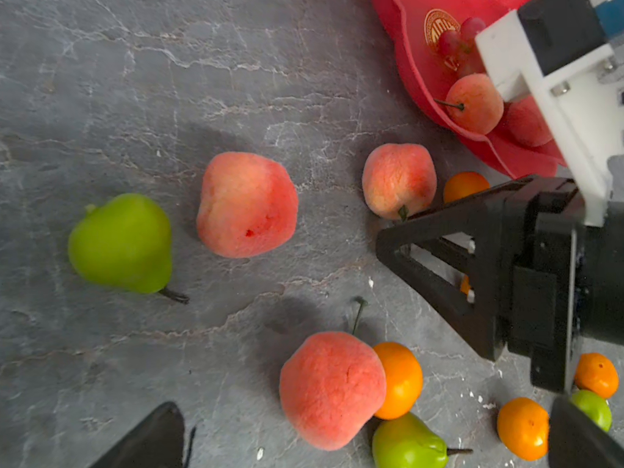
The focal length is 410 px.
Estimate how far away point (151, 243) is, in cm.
14.1
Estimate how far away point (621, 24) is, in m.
0.151
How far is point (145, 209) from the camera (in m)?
0.144
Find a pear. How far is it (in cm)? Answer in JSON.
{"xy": [404, 453], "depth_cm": 18.8}
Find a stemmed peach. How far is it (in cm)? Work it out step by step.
Position in the image: (474, 102)
Edge pixels: (454, 83), (496, 124)
Span in the image = √((496 - 454)² + (124 - 83)²) = 59 px
Physical span ≈ 4.0 cm
Depth = focal length × physical span / span in the image = 410 × 4.0 / 59 = 27.8 cm
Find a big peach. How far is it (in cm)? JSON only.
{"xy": [331, 388], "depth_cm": 15.9}
